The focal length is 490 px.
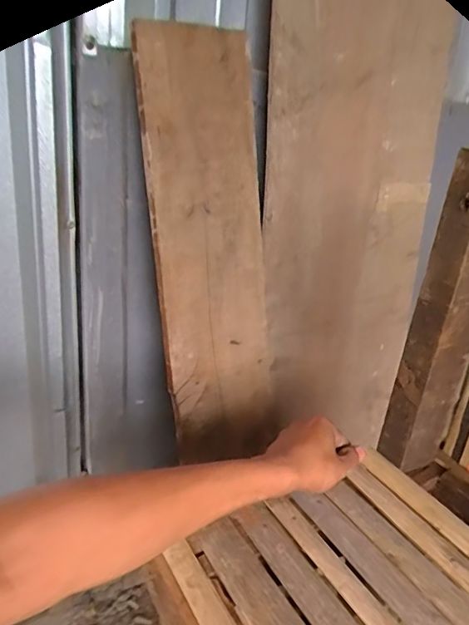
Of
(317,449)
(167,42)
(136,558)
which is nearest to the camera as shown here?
(136,558)

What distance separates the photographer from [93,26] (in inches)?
27.31

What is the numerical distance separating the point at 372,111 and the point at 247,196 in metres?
0.286

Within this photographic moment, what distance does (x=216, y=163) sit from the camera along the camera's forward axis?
706 millimetres

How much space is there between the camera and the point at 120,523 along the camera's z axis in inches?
13.52

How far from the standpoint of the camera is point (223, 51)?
0.698 meters

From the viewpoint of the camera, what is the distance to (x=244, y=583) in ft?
1.301

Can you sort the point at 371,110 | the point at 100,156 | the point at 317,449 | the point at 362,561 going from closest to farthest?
the point at 362,561
the point at 317,449
the point at 100,156
the point at 371,110

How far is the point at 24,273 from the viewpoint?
2.320ft

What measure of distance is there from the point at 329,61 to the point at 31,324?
608 millimetres

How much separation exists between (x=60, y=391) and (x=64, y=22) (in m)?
0.527

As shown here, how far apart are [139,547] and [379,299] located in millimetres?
732

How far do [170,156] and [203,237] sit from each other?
11.8 centimetres

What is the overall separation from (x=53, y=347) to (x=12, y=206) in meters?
0.213

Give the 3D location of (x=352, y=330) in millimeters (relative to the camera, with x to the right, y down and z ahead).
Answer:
(227, 34, 949)

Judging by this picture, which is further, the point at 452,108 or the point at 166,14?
the point at 452,108

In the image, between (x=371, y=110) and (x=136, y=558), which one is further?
(x=371, y=110)

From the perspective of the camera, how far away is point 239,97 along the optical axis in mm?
724

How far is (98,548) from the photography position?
1.090 ft

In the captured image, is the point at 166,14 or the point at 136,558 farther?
the point at 166,14

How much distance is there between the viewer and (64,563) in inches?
12.48

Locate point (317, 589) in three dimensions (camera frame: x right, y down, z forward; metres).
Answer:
(0.067, 0.224, 0.397)

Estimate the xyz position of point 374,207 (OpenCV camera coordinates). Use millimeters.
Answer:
(256, -192, 899)
